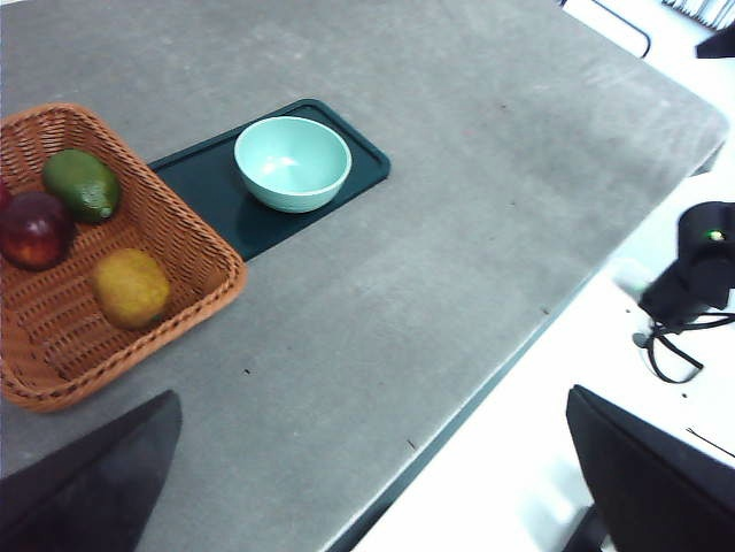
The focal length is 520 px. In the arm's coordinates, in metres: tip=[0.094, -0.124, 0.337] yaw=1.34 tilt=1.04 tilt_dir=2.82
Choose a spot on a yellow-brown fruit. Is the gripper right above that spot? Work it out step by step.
Yellow-brown fruit: at (132, 289)
Going straight down, the gripper lands: below the picture
Error right in the picture: about -0.162 m
Error up in the picture: about 0.206 m
Picture right, in the arm's axes = (cos(yaw), sin(yaw)) = (cos(1.34), sin(1.34)) = (0.229, 0.973)
Picture up, in the arm's axes = (-sin(yaw), cos(yaw)) = (-0.973, 0.229)
Move = error right * picture right + error up * picture up = -0.162 * (0.229, 0.973) + 0.206 * (-0.973, 0.229) = (-0.238, -0.110) m
New position = tip + move = (0.094, -0.124) + (-0.238, -0.110) = (-0.144, -0.234) m
Distance to move = sqrt((-0.238)^2 + (-0.110)^2) = 0.262 m
Lined up (within 0.02 m)? 0.262 >= 0.02, so no
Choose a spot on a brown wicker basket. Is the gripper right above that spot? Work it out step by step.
Brown wicker basket: at (196, 236)
Going straight down, the gripper lands: below the picture
Error right in the picture: about -0.124 m
Error up in the picture: about 0.266 m
Picture right, in the arm's axes = (cos(yaw), sin(yaw)) = (cos(1.34), sin(1.34)) = (0.229, 0.973)
Picture up, in the arm's axes = (-sin(yaw), cos(yaw)) = (-0.973, 0.229)
Move = error right * picture right + error up * picture up = -0.124 * (0.229, 0.973) + 0.266 * (-0.973, 0.229) = (-0.287, -0.060) m
New position = tip + move = (0.094, -0.124) + (-0.287, -0.060) = (-0.193, -0.184) m
Distance to move = sqrt((-0.287)^2 + (-0.060)^2) = 0.293 m
Lined up (within 0.02 m)? 0.293 >= 0.02, so no
